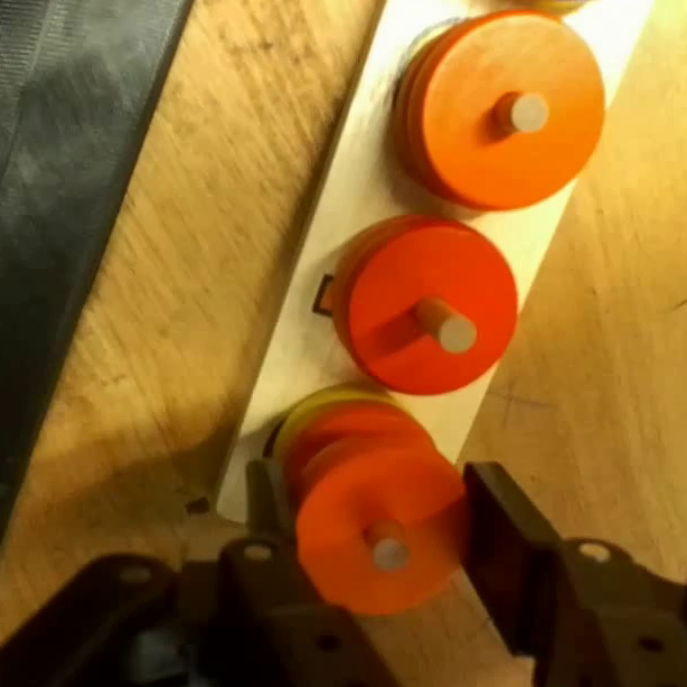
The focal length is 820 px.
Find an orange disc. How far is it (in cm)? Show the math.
Position in the image: (501, 87)
Edge pixels: (397, 110), (604, 110)
Apparent span = 604 - 397 = 207 px
Actual span ≈ 4.0 cm
Depth = focal length · actual span / apparent span = 820 · 4.0 / 207 = 15.8 cm
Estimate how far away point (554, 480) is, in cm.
21.4
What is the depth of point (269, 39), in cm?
17.9
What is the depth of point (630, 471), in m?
0.214
